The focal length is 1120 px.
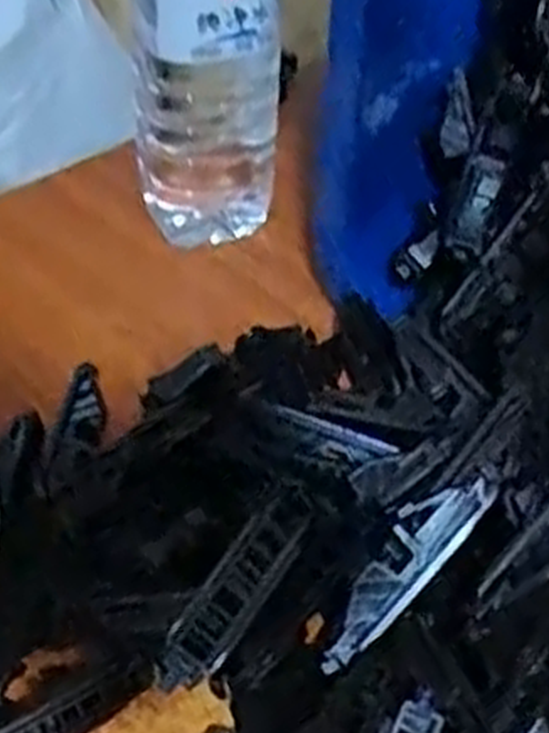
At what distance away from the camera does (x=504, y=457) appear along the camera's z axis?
1.270ft

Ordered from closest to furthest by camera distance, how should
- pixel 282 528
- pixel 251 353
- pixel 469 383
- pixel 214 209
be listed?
1. pixel 282 528
2. pixel 469 383
3. pixel 251 353
4. pixel 214 209

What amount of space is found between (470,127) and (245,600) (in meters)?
0.239

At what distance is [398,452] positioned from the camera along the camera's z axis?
412 mm

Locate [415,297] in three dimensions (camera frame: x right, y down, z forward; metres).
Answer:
(0.060, -0.029, 0.479)

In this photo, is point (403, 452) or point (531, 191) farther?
point (531, 191)

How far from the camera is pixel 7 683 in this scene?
36.6cm

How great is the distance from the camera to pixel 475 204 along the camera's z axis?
467mm

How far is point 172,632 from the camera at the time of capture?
0.363 meters

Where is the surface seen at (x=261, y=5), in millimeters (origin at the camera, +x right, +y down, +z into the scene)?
(-6, -158, 495)

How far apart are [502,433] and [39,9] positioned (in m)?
0.565

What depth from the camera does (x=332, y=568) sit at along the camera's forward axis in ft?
1.245

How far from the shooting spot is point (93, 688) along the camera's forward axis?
0.361 metres

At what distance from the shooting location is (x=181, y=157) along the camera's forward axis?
53.0 centimetres

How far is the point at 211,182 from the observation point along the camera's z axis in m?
0.551

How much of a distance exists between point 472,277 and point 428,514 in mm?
128

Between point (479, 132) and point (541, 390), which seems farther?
point (479, 132)

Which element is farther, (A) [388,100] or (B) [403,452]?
(A) [388,100]

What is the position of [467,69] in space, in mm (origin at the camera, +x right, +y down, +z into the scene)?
(84, -129, 493)

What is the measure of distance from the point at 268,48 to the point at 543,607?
0.290 metres

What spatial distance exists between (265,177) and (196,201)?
0.038m

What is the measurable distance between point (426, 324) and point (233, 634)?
165 mm

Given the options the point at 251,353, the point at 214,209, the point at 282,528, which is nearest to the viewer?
the point at 282,528
